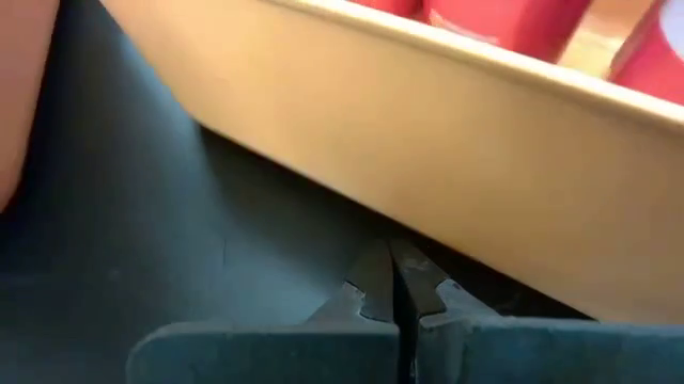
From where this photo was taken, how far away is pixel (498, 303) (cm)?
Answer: Around 10.1 cm.
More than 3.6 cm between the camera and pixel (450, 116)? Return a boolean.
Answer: True
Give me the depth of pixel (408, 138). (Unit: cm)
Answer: Around 7.0 cm.
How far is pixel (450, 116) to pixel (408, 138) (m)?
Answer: Around 0.011 m.
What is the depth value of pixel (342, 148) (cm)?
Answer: Around 8.6 cm.
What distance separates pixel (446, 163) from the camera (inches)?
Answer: Around 2.8 in.
